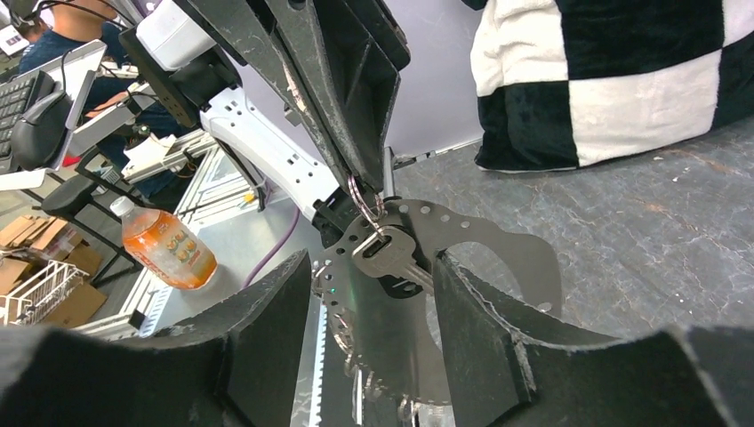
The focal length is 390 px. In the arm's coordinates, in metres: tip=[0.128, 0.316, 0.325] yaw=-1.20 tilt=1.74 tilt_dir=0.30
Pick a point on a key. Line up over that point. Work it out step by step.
Key: at (383, 255)
Where the gripper would land: (381, 276)
Gap right in the image ≈ 0.003 m
Gap up in the image ≈ 0.005 m
Image right, in the arm's axes = (cos(yaw), sin(yaw)) = (cos(-1.20), sin(-1.20)) = (0.362, -0.932)
Image up, in the arm's axes = (-sin(yaw), cos(yaw)) = (0.932, 0.362)
Move = gap right × image right + gap up × image up = 0.003 × (0.362, -0.932) + 0.005 × (0.932, 0.362) = (0.006, -0.001) m
Target = tip + move = (0.128, 0.316) + (0.006, -0.001) = (0.134, 0.315) m
Distance to move = √(0.006² + (-0.001)²) = 0.006 m
Lined up before the move (within 0.02 m)? 0.006 < 0.02, so yes
